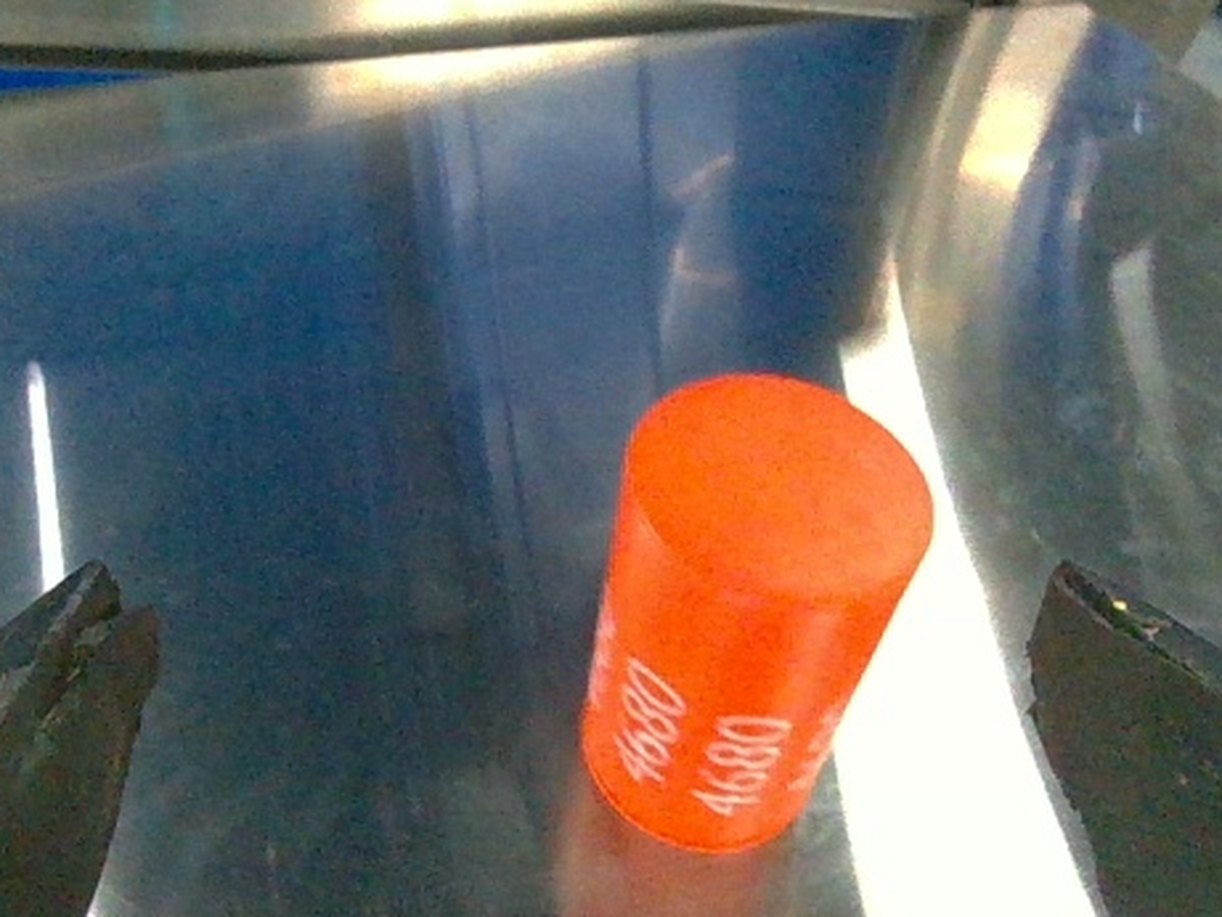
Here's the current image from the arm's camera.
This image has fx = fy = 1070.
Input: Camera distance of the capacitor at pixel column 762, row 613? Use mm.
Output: I'd say 155 millimetres.
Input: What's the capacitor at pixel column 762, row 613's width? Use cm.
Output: Roughly 4.4 centimetres.
